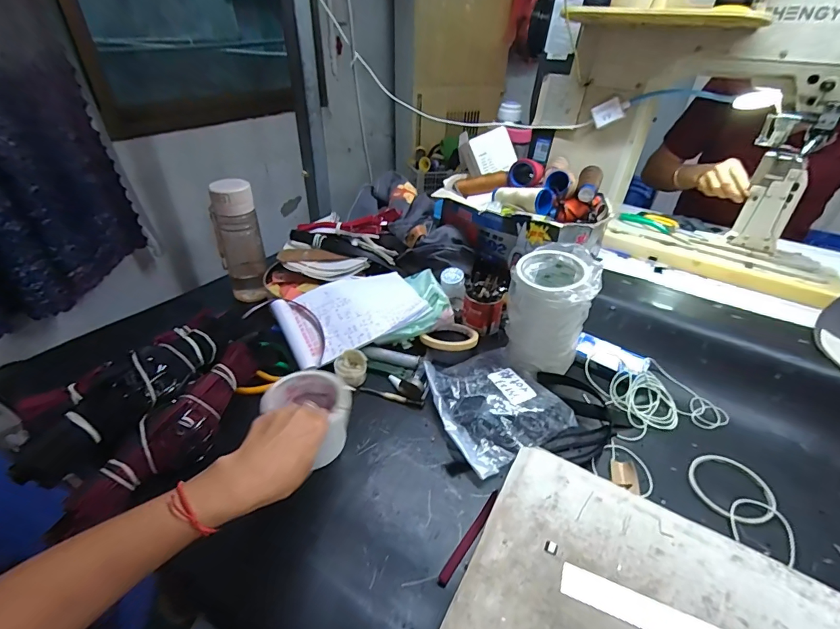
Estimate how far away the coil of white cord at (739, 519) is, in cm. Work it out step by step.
Opposite edges: (698, 456), (794, 567)
Physical size ≈ 17.0 cm
Apparent size = √((794 - 698)² + (567 - 456)²) = 147 px
Focal length ≈ 410 px
Distance from the camera = focal length · physical size / apparent size = 410 · 17.0 / 147 = 47.4 cm
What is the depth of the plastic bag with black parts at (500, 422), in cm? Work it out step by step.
Opposite edges: (427, 361), (498, 474)
Physical size ≈ 18.0 cm
Apparent size = √((498 - 427)² + (474 - 361)²) = 133 px
Distance from the camera = focal length · physical size / apparent size = 410 · 18.0 / 133 = 55.5 cm
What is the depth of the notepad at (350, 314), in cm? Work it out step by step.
Opposite edges: (286, 340), (409, 284)
Physical size ≈ 21.7 cm
Apparent size = √((409 - 286)² + (340 - 284)²) = 135 px
Distance from the camera = focal length · physical size / apparent size = 410 · 21.7 / 135 = 65.9 cm
